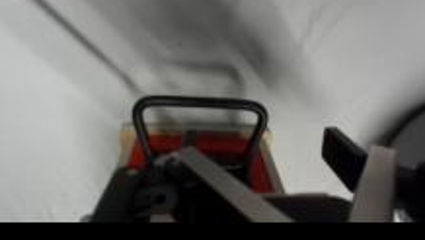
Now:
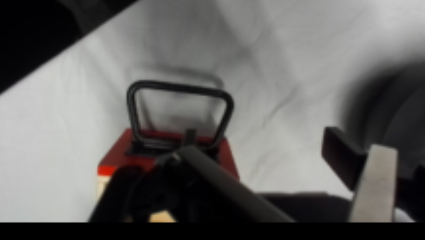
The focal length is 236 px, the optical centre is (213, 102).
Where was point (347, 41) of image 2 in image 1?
out of view
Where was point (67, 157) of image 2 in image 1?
[37, 48]
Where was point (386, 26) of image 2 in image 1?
out of view
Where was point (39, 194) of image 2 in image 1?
[22, 108]
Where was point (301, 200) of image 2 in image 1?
on the gripper
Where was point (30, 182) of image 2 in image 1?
[3, 93]
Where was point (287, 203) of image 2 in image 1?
on the gripper
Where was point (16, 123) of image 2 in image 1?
out of view
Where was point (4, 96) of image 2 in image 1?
out of view
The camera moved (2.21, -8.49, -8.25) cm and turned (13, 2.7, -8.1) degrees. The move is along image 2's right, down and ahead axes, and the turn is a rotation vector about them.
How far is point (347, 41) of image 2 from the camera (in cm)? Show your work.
In image 1: out of view, so can't triangulate
Depth by eye ≈ 25.0 cm
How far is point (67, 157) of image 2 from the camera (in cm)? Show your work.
In image 1: (37, 48)
Lens distortion: small
Corrected for the turn = (37, 48) rotated by (-13, -2.7, 8.1) degrees = (32, 77)
Shift in y = 77 - 157 = -80 px
Pixels from centre = 77 - 102 = -25 px
Depth = (focal length × move down - pixels from centre × move ahead) / shift = (236 × (-8.49) - (-25) × (-8.25)) / (-80) = (-2003.64 - 206.25) / (-80) = -2209.89 / (-80) = 27.6 cm
